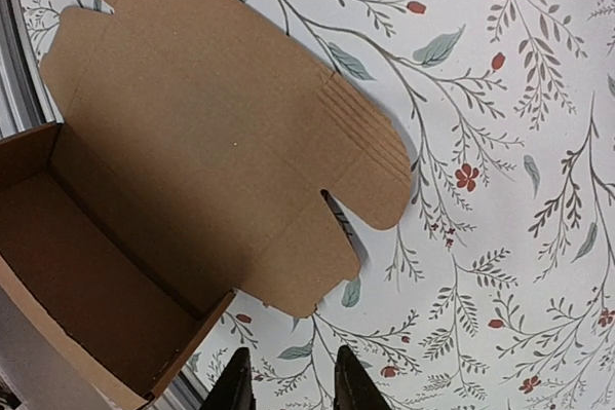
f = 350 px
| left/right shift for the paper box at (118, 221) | Left 12.2 cm |
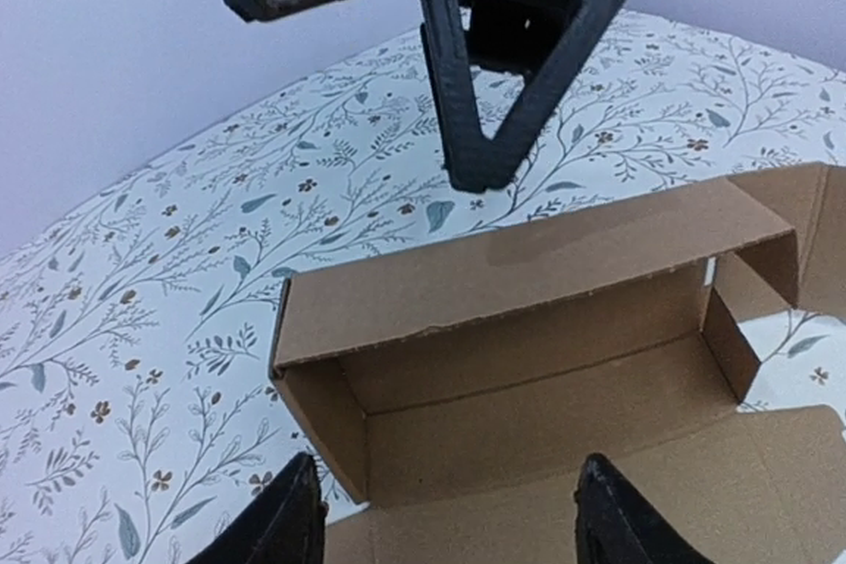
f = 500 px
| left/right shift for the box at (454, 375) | Right 0.2 cm |
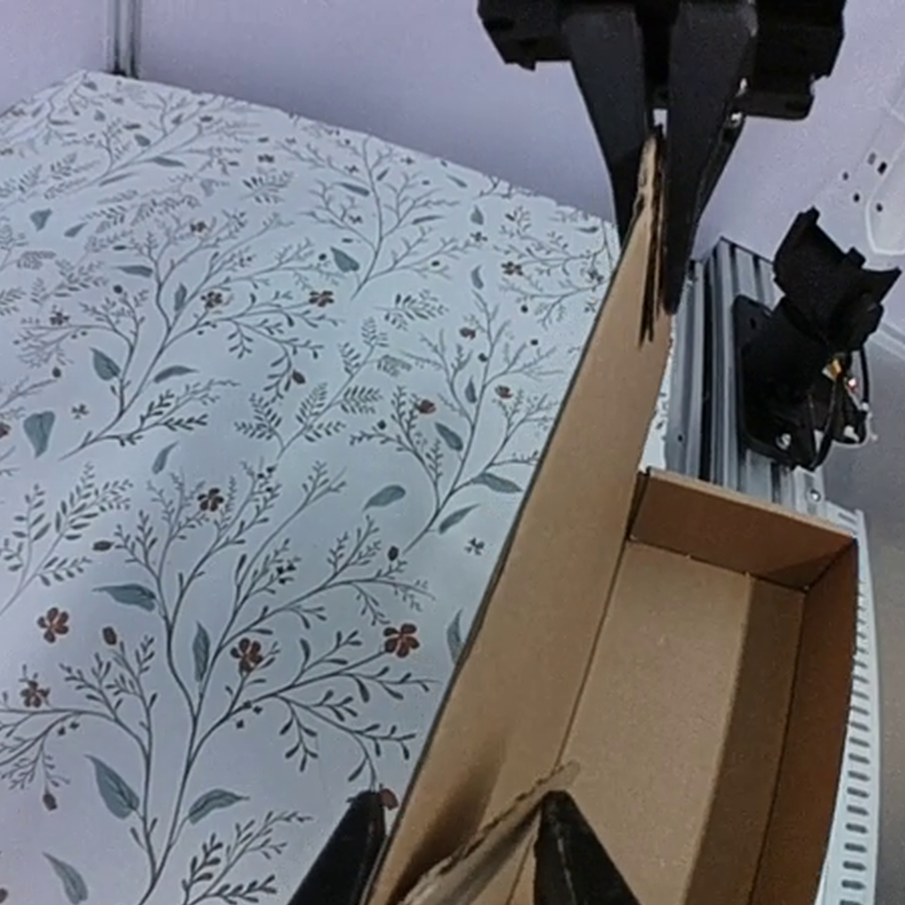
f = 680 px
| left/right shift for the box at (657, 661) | Right 8.1 cm |
